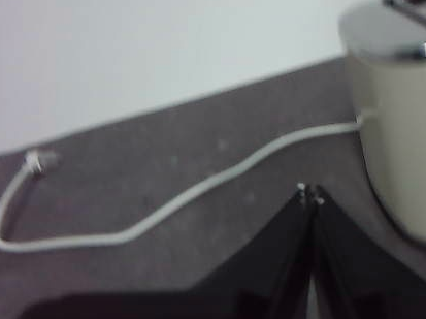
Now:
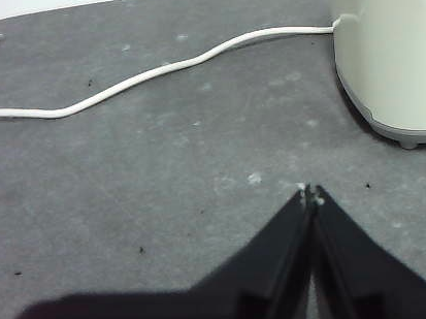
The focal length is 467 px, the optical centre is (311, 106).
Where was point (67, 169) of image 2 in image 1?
hidden
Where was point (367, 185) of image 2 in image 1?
hidden
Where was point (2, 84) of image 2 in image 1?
[67, 208]
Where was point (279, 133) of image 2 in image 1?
hidden
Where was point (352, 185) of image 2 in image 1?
hidden
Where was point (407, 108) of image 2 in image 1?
out of view
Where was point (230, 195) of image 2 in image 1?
hidden
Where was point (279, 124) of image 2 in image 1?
hidden
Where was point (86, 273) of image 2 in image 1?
out of view
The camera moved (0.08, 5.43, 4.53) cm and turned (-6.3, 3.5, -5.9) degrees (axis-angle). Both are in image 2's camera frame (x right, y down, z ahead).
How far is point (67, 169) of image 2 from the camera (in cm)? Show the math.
Same point in image 1: hidden, so can't triangulate
Depth ~ 36.8 cm
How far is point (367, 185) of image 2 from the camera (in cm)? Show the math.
Same point in image 1: hidden, so can't triangulate
Depth ~ 31.4 cm
